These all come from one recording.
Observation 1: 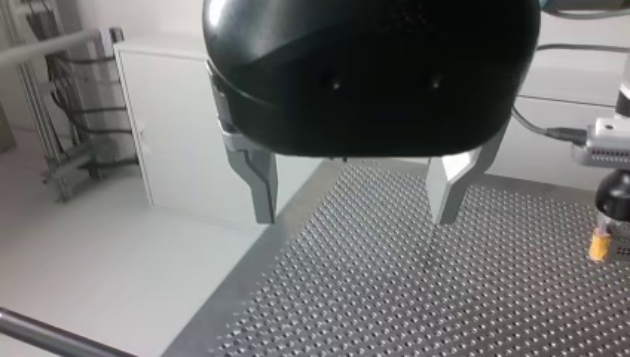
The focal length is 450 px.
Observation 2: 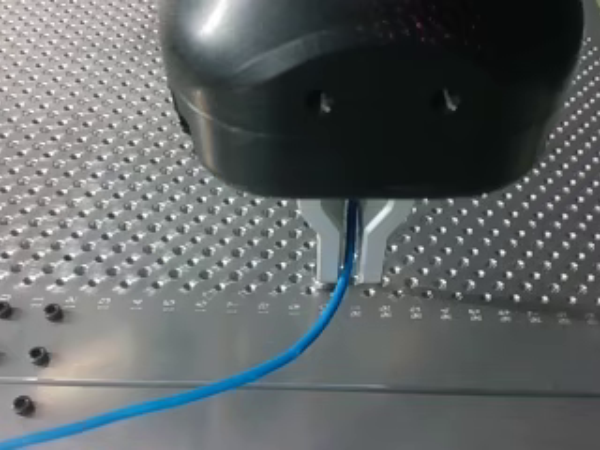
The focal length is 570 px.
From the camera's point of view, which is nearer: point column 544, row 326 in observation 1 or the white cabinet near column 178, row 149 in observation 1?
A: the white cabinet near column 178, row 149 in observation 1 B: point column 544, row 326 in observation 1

B

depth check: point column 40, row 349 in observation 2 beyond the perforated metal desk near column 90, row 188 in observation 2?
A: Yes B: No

B

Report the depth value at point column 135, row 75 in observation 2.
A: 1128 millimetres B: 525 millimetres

B

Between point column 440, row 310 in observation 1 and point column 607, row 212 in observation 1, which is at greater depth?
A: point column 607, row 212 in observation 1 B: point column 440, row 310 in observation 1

B

